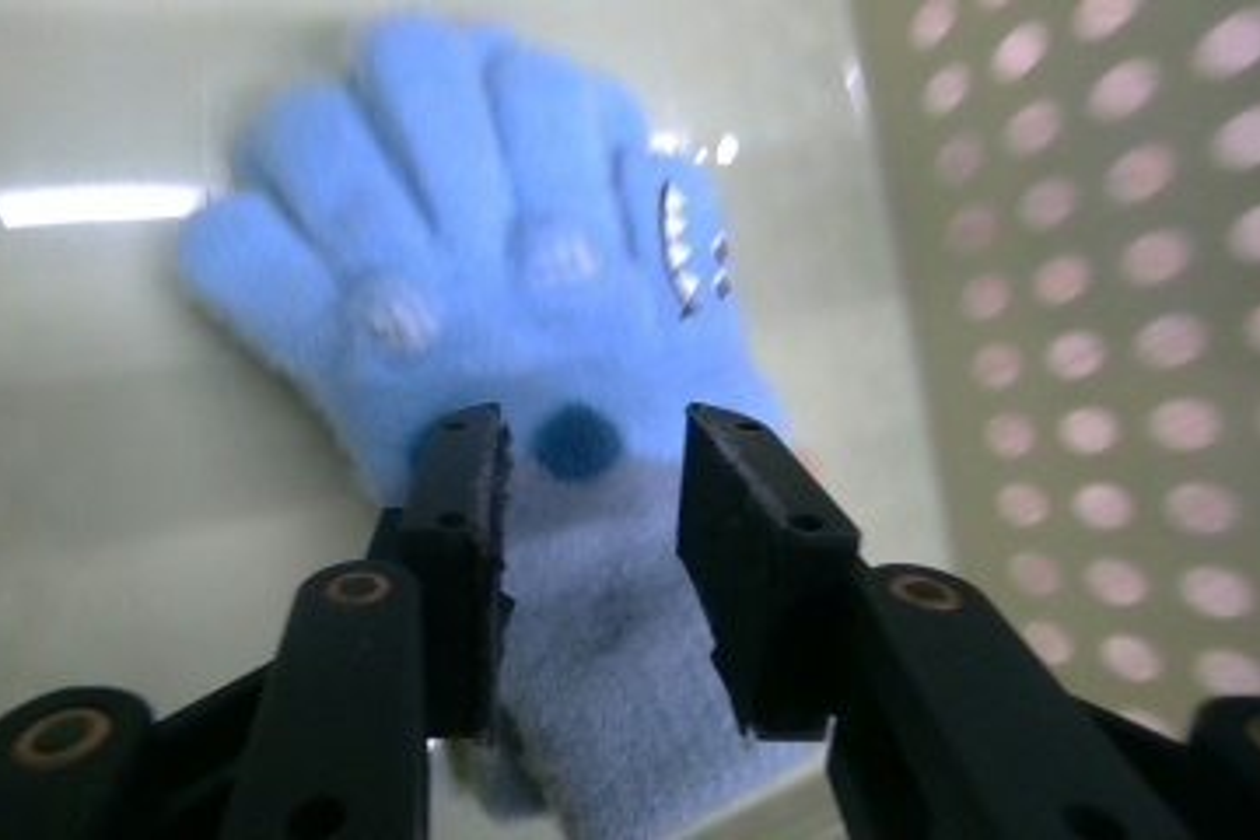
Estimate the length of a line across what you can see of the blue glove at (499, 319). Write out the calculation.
Physical size ≈ 12.5 cm
Opposite edges: (353, 68), (769, 781)
Size in the image = sqrt((769 - 353)^2 + (781 - 68)^2) = 825 px
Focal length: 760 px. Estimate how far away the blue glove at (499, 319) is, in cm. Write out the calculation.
Depth = focal length * physical size / size in the image = 760 * 12.5 / 825 = 11.5 cm
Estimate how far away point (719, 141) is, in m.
0.17
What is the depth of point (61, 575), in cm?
11.7
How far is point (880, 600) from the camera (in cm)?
6.6
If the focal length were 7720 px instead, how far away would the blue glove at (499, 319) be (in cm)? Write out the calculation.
Depth = focal length * physical size / size in the image = 7720 * 12.5 / 825 = 117.0 cm
